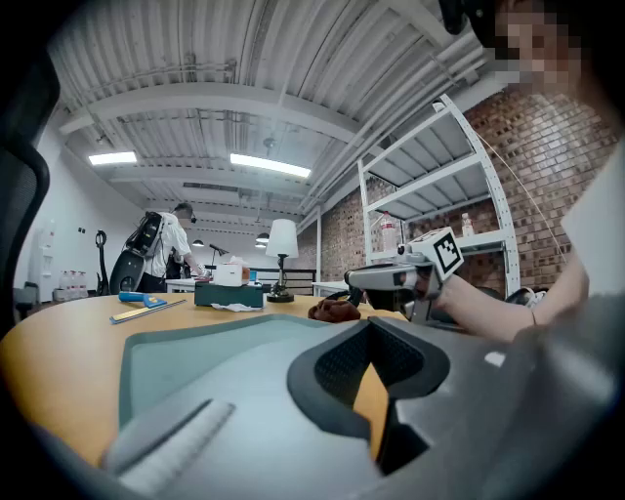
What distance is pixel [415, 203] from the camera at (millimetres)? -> 1055 millimetres.
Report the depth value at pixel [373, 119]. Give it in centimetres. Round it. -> 129 centimetres.
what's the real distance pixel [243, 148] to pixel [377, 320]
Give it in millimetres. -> 3019 millimetres.
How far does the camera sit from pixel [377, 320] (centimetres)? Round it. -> 10 centimetres.
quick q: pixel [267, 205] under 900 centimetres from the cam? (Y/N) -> Y.
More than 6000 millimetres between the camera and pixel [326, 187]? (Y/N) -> N.
